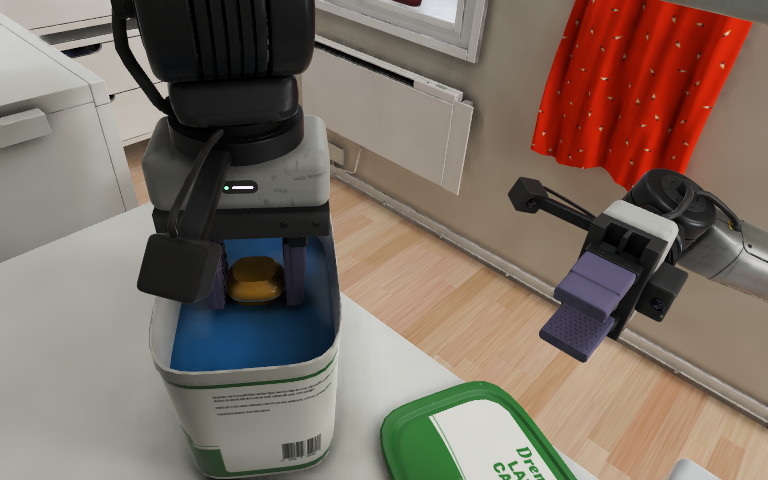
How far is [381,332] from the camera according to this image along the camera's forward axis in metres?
0.443

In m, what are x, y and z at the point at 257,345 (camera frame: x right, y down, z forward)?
(-0.078, 0.065, 0.329)

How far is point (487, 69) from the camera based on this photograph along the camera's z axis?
1639mm

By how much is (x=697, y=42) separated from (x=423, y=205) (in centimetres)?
109.6

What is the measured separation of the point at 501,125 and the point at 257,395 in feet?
5.052

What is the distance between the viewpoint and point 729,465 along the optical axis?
1.413 meters

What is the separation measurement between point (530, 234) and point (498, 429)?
4.896 feet

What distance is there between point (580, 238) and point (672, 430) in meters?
0.594

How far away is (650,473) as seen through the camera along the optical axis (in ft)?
4.532

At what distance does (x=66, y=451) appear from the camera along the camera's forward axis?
347 mm

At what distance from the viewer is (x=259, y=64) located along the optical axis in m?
0.244

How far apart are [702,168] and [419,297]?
917 millimetres

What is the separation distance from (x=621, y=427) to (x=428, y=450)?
134.6 cm

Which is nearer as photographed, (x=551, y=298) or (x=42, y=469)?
(x=42, y=469)

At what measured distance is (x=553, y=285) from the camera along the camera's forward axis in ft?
5.982

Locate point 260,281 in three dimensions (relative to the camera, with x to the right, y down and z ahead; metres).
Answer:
(-0.079, 0.027, 0.345)

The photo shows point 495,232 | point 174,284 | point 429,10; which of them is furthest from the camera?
point 495,232

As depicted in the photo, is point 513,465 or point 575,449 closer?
point 513,465

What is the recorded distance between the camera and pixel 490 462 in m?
0.351

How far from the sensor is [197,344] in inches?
12.88

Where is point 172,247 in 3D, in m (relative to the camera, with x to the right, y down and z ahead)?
(-0.082, 0.003, 0.209)

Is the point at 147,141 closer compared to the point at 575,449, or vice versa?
the point at 575,449

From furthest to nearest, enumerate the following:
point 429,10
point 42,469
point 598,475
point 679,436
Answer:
point 429,10
point 679,436
point 598,475
point 42,469
